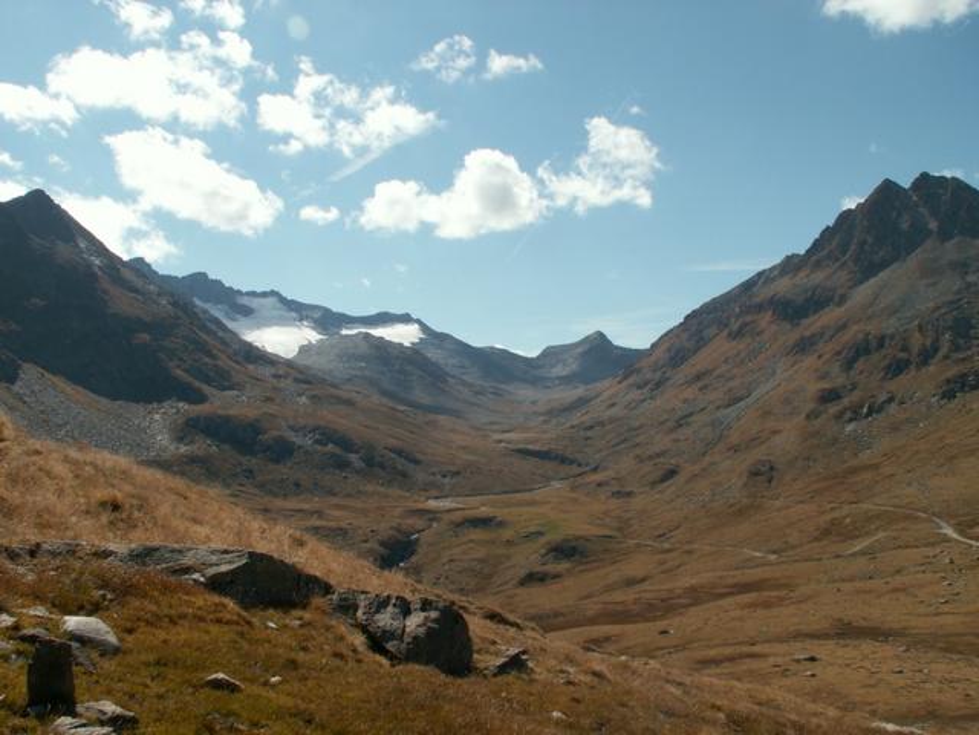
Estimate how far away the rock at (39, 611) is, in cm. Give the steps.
Edges: (22, 609), (54, 615)
Physical size: about 29.0 cm
Apparent size = sqrt((54 - 22)^2 + (615 - 609)^2) = 33 px
Focal length: about 990 px
Distance from the camera = focal length * physical size / apparent size = 990 * 29.0 / 33 = 870.0 cm
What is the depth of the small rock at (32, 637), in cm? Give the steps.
Edges: (16, 637), (49, 635)
Physical size: about 27.6 cm
Apparent size = sqrt((49 - 16)^2 + (637 - 635)^2) = 33 px
Distance from the camera = focal length * physical size / apparent size = 990 * 27.6 / 33 = 828.0 cm
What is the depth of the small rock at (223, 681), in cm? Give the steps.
Edges: (204, 678), (242, 687)
Physical size: about 29.7 cm
Apparent size = sqrt((242 - 204)^2 + (687 - 678)^2) = 39 px
Distance from the camera = focal length * physical size / apparent size = 990 * 29.7 / 39 = 753.9 cm
